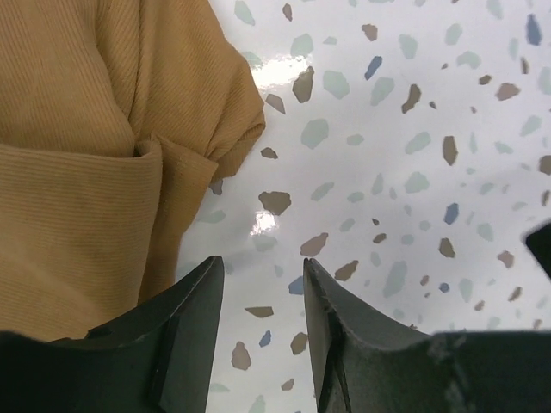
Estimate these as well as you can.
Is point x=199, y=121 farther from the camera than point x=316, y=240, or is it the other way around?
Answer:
Point x=316, y=240
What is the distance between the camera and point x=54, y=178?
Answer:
0.104 meters
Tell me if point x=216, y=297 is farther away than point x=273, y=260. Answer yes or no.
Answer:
No
